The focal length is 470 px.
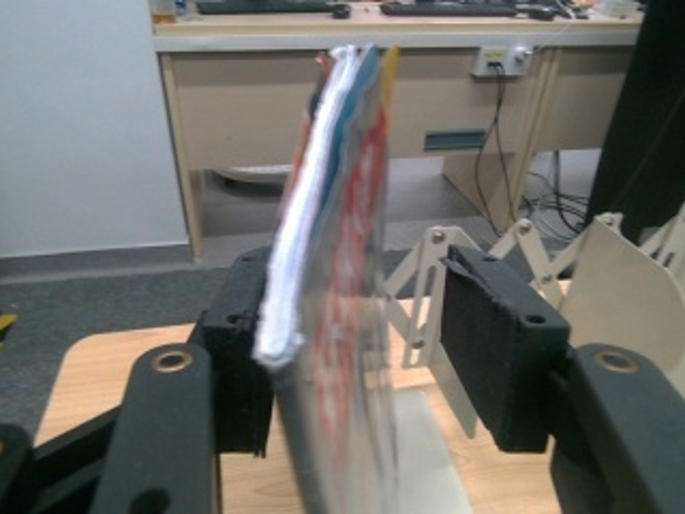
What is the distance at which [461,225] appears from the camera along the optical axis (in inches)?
73.69

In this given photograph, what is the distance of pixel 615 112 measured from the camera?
138.7cm

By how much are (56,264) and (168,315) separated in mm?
482

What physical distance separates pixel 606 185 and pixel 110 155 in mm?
1538

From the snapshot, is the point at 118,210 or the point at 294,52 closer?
the point at 294,52

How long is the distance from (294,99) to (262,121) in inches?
4.67

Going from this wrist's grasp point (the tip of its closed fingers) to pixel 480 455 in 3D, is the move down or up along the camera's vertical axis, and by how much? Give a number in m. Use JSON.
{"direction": "down", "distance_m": 0.141}

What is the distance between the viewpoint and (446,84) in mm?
1484

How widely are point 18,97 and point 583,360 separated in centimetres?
154.7

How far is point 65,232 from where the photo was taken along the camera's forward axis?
1.475 m

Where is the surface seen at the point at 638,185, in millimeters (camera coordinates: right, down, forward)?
(877, -213, 1420)

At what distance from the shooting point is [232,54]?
129.4 centimetres

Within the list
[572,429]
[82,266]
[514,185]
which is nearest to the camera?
[572,429]

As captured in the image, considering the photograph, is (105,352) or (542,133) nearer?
(105,352)

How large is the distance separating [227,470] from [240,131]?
125.4 cm

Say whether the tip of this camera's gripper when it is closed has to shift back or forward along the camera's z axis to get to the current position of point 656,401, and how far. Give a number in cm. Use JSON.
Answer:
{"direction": "back", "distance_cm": 5.3}

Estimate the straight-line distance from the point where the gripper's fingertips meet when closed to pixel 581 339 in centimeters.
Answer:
32.7

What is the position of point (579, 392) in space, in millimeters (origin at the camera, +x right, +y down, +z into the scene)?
(33, 19, 67)

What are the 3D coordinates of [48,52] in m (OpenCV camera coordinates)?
(-0.778, -0.541, 1.174)

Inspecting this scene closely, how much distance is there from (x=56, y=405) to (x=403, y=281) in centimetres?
29.7

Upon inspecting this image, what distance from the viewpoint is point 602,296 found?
351mm

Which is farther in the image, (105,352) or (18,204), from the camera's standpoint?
(18,204)

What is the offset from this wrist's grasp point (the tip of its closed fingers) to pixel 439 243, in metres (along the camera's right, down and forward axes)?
(0.064, -0.017, 0.213)

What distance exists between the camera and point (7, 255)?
4.848ft

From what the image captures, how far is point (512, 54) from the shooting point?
1460mm

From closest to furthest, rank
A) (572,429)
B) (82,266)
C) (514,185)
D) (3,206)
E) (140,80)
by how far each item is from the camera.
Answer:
(572,429)
(140,80)
(3,206)
(82,266)
(514,185)

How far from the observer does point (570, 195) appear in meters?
1.985
